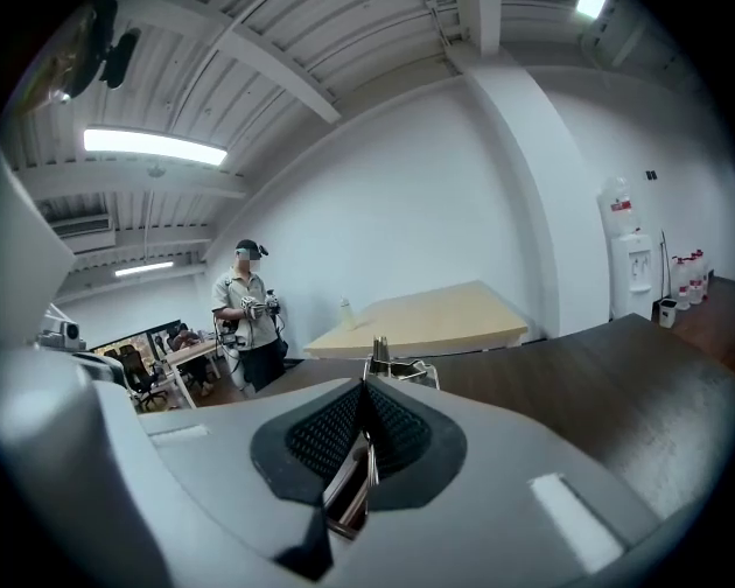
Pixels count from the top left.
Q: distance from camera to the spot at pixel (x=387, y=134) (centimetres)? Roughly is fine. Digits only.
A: 133
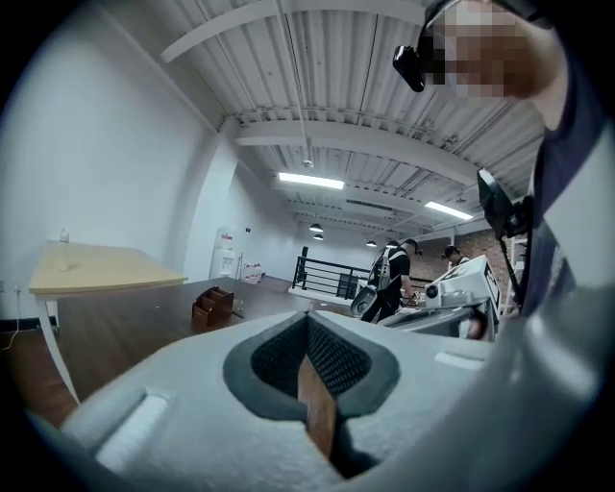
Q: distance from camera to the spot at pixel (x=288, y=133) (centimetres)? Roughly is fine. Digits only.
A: 175
